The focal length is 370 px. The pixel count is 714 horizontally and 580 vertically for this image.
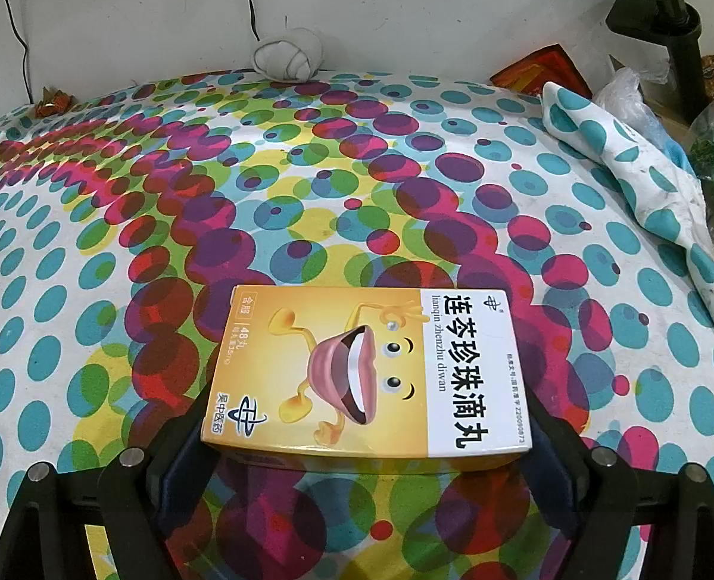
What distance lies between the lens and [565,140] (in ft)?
0.689

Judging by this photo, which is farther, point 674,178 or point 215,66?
point 215,66

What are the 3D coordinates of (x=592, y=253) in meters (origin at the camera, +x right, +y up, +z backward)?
(0.117, 0.018, -0.155)

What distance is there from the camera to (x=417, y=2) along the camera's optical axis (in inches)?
8.88

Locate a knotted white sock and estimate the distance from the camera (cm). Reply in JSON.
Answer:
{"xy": [287, 52], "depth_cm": 23.7}

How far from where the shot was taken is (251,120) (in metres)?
0.232

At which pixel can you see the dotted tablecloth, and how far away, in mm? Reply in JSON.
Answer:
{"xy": [261, 189], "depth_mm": 186}

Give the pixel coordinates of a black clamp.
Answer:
(660, 16)

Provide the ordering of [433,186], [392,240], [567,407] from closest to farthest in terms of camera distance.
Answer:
[567,407]
[392,240]
[433,186]

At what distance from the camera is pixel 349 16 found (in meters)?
0.244

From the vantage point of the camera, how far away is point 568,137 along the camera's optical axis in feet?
0.674

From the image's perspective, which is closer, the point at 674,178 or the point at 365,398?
the point at 365,398

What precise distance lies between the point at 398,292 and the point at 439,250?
0.191 ft

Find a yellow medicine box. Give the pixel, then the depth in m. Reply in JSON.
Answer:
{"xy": [368, 373], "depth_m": 0.093}

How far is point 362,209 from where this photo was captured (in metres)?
0.173

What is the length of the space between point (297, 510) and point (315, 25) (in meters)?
0.333

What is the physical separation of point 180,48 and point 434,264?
0.332m

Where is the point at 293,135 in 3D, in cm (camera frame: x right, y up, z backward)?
(-4.1, 9.8, -21.7)

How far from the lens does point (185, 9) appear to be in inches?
9.44

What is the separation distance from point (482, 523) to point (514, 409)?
4.2 cm

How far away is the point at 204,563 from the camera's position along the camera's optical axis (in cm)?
8.5
